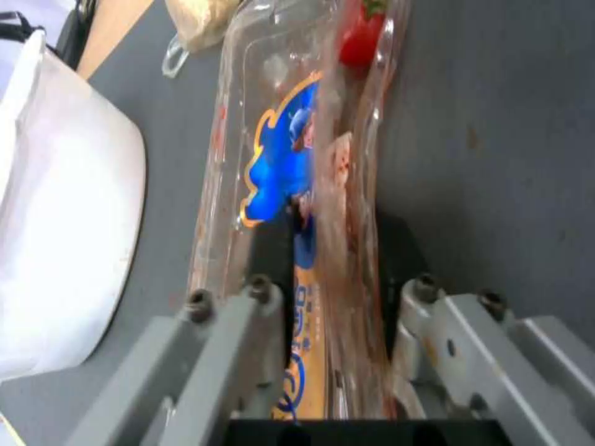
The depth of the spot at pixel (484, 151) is 122 mm.
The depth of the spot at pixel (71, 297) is 225 mm.
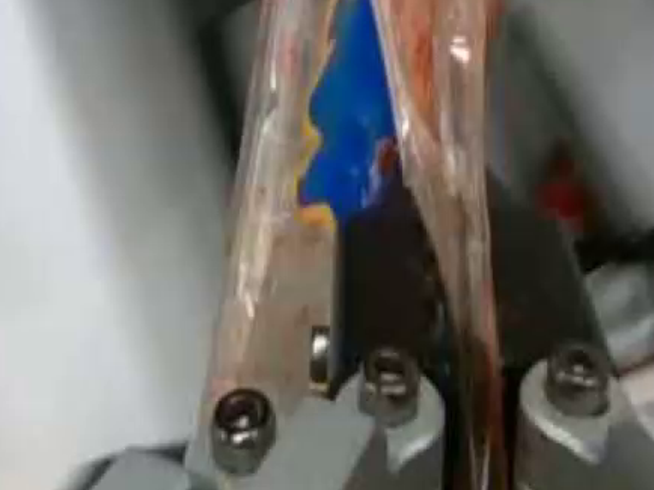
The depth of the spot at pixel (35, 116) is 716 mm.
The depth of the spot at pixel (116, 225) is 808 mm.
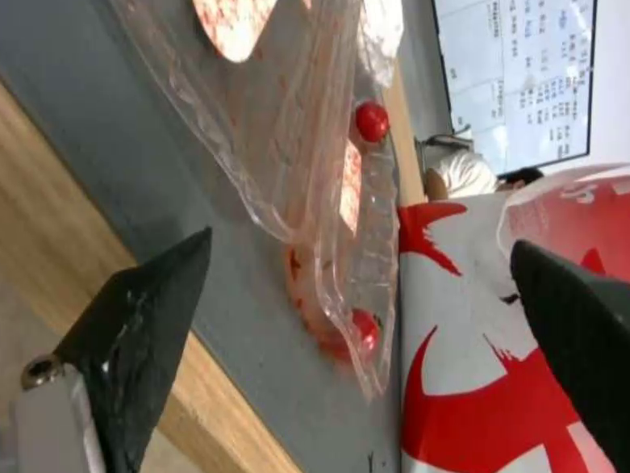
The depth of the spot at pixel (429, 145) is 2272 mm.
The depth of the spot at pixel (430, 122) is 3247 mm.
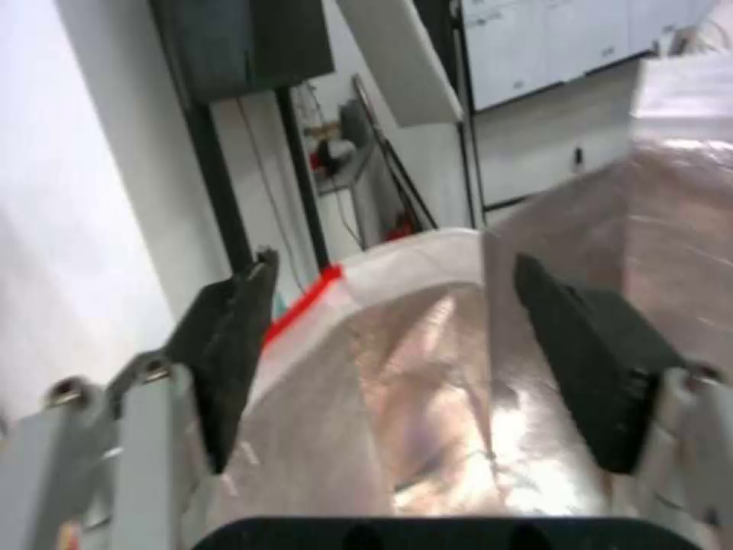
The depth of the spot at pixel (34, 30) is 591 mm.
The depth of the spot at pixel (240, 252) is 829 mm.
